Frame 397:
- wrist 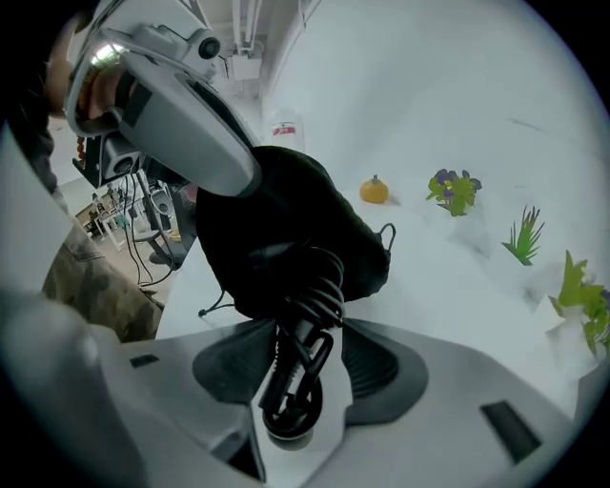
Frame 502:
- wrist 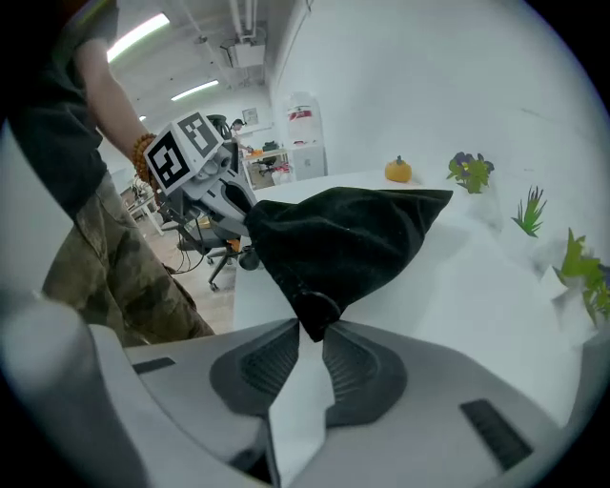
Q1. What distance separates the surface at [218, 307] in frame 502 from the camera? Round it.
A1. 41 inches

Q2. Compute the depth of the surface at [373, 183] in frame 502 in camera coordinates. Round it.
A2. 18 inches

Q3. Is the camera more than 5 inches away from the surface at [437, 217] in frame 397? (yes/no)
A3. yes

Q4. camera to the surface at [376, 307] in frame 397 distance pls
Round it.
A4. 6 inches

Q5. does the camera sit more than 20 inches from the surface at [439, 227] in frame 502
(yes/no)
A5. no

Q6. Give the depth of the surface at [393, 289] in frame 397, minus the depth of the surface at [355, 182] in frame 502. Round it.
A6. -11 inches

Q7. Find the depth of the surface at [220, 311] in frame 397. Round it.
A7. 6 inches

